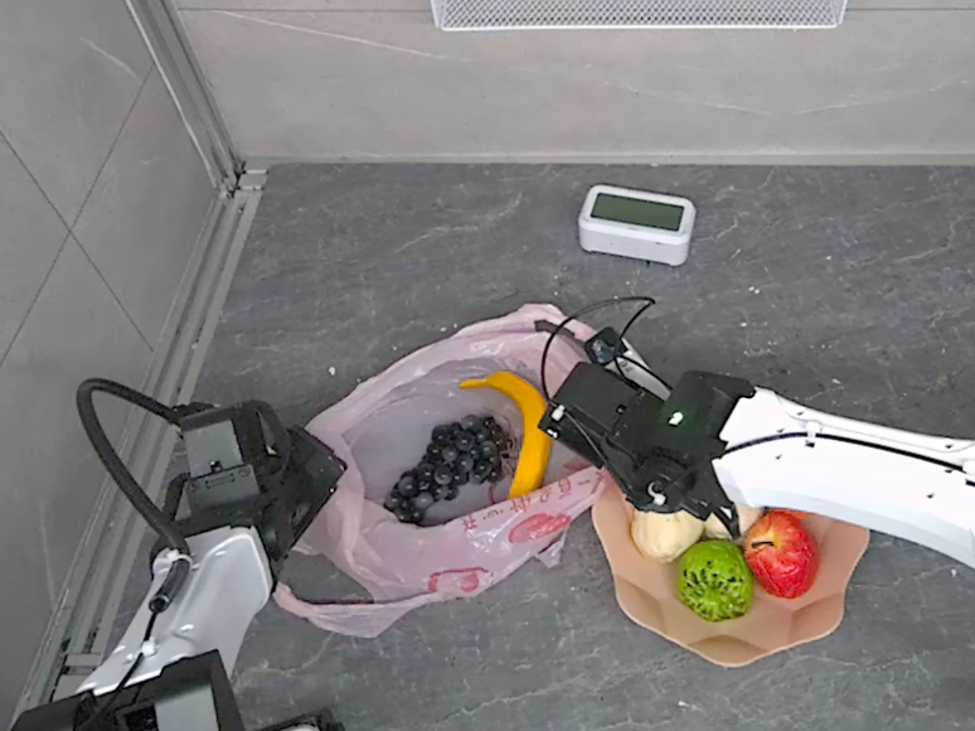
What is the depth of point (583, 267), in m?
1.12
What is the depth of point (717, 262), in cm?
112.7
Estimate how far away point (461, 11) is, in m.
0.98
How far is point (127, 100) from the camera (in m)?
1.06
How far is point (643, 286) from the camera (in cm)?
110.3
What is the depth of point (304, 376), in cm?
102.1
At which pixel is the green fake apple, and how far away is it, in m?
(717, 581), 0.807 m
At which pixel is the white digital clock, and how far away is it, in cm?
(615, 222), 110.8 cm
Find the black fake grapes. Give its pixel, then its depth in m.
(464, 454), 0.906 m
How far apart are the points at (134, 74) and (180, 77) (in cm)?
6.2
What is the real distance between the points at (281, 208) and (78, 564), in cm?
46.2
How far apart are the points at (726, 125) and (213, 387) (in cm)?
69.9
